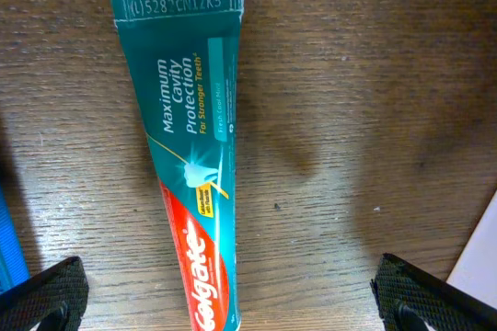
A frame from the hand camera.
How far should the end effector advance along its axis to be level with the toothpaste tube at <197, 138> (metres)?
It's 0.008 metres.
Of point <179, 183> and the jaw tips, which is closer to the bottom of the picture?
The jaw tips are closer to the bottom edge than point <179, 183>.
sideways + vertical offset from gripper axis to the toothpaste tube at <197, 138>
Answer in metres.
Go 0.009 metres left and 0.042 metres up.
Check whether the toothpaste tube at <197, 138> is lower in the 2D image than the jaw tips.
No.
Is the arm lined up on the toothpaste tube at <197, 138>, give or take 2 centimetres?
no
